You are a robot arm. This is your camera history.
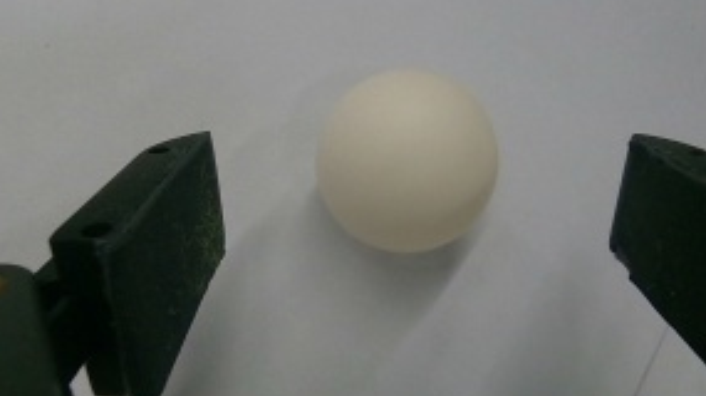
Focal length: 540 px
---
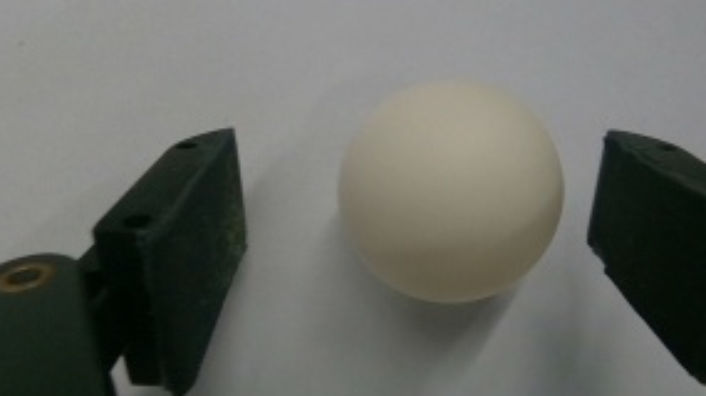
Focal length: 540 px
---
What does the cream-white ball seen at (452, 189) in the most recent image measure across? Maybe 1.4 in.
